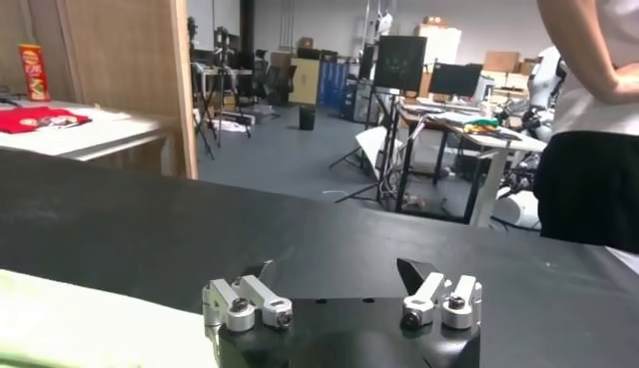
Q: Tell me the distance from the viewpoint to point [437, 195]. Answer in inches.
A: 119.5 inches
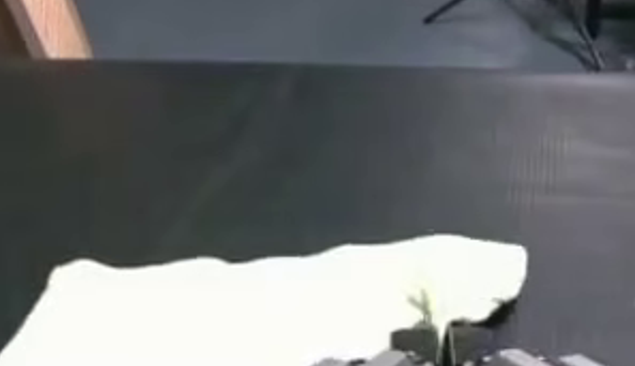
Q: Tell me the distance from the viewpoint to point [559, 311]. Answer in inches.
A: 8.7 inches
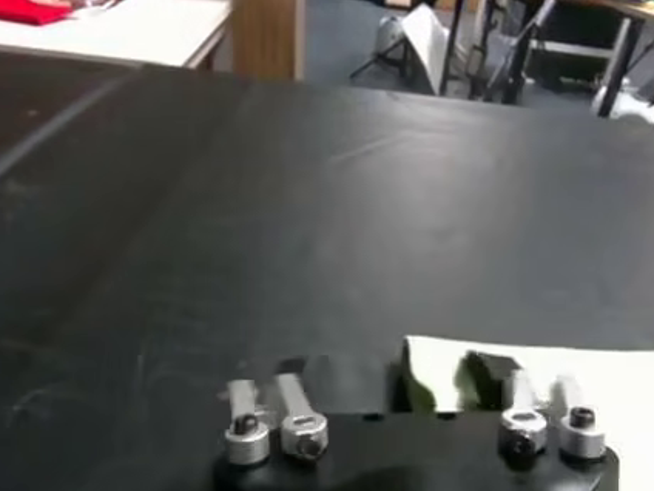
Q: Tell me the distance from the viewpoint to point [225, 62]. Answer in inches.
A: 43.6 inches
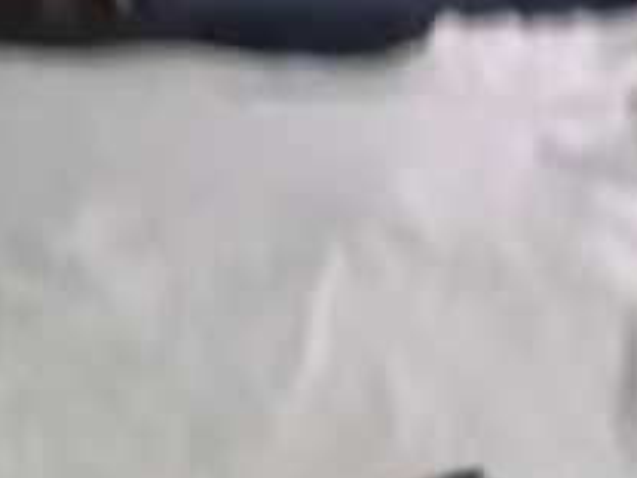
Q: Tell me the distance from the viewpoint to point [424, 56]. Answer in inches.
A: 26.2 inches
